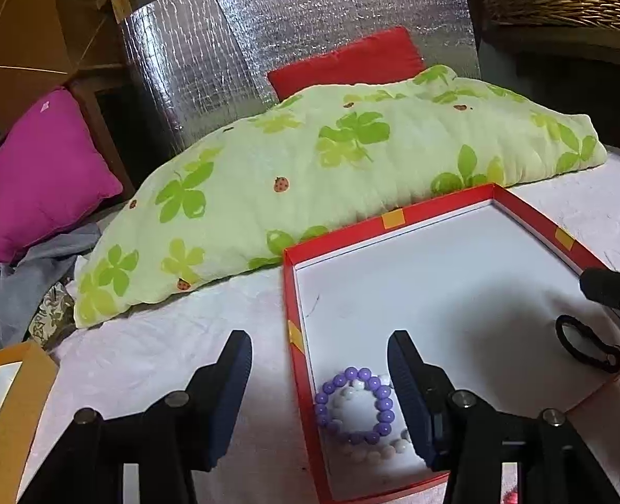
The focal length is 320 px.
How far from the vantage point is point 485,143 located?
34.4cm

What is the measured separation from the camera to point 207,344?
12.05 inches

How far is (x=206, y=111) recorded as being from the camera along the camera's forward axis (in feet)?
2.835

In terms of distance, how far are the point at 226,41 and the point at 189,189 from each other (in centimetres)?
62.6

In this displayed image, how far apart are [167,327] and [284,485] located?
0.808 feet

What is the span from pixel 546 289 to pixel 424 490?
0.638ft

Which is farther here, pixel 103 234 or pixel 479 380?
pixel 103 234

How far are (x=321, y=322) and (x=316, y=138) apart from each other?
238mm

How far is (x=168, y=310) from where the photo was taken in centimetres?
38.2

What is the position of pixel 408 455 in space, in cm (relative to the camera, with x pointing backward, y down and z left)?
(-16.3, 12.6, -6.0)

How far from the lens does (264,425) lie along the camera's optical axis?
0.214 meters

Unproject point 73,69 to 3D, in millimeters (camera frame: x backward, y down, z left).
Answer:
(-557, -471, 611)

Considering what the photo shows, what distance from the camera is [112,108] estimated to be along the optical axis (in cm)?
71.9

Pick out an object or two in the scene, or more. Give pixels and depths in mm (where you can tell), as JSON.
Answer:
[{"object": "purple bracelet", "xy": [355, 405]}, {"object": "red box", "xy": [443, 209], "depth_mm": 349}]

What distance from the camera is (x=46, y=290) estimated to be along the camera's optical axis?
1.393 feet

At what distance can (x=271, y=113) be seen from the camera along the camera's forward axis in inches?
19.81

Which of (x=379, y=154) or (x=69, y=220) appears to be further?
(x=69, y=220)

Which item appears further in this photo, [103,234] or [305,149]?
[103,234]
